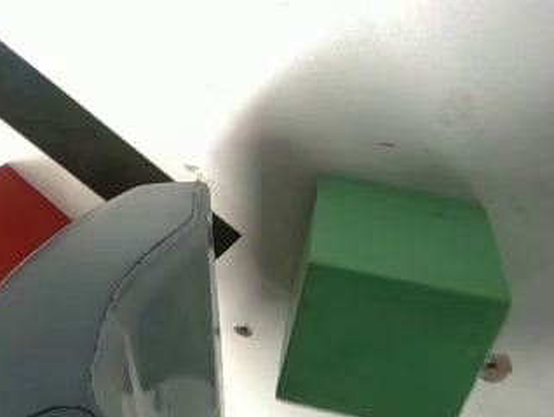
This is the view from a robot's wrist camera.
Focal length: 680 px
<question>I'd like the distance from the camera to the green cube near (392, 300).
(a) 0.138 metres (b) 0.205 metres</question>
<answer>a</answer>
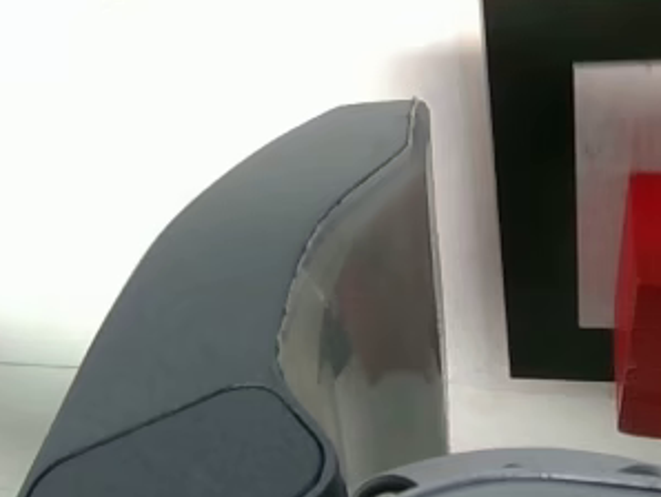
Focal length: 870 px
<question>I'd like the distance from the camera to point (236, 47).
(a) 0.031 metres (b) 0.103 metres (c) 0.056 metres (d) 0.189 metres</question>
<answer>d</answer>
